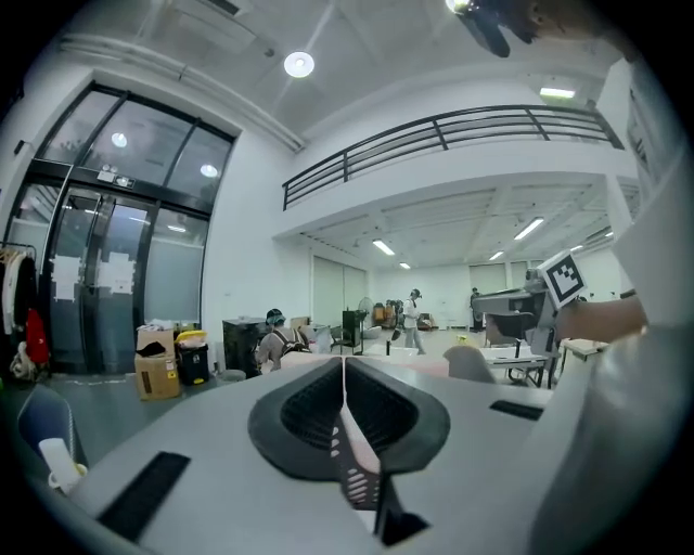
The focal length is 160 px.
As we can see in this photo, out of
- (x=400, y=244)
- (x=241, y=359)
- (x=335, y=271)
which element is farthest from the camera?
(x=335, y=271)

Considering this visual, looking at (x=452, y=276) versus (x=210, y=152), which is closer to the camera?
(x=210, y=152)

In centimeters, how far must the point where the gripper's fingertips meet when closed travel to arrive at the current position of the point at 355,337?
448.0

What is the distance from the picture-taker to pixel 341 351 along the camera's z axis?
381.4 centimetres

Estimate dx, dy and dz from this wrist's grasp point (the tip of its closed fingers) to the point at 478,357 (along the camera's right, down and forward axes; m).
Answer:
(0.893, 0.469, 0.718)

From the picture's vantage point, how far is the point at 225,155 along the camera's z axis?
2451 millimetres

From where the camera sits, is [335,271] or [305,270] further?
[335,271]

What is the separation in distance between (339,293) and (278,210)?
3.075 metres

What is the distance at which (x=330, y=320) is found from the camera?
15.379ft

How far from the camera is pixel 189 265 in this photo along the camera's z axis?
2.060 metres

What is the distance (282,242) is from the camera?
3.337 metres

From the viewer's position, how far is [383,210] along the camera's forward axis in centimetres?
266.8

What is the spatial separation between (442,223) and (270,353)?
358.6 centimetres

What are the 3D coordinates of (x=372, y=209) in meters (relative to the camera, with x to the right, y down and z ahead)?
(0.441, -0.979, 2.225)

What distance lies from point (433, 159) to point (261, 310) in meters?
3.524

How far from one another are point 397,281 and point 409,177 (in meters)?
4.447

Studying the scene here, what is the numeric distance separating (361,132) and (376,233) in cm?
214.0

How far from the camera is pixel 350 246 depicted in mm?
4755

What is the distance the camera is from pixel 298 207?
9.038 ft

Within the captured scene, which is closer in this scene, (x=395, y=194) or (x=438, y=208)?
(x=395, y=194)

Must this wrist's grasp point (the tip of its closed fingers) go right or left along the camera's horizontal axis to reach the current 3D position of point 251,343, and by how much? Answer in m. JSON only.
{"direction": "left", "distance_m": 1.122}

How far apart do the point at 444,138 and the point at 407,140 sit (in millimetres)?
544

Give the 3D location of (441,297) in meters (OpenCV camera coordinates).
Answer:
(3.596, 0.709, 5.323)

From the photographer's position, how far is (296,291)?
3590mm

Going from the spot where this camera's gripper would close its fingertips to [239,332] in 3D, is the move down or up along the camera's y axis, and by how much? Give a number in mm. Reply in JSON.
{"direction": "down", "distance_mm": 587}

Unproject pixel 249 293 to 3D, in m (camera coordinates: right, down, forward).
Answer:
(-1.619, 0.272, 2.672)

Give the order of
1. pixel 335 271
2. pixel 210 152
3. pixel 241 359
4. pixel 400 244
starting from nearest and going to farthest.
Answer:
1. pixel 241 359
2. pixel 210 152
3. pixel 400 244
4. pixel 335 271
